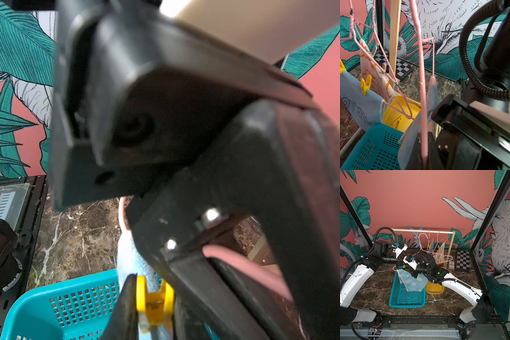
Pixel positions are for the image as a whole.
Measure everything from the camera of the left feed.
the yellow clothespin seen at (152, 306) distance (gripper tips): 0.016 m
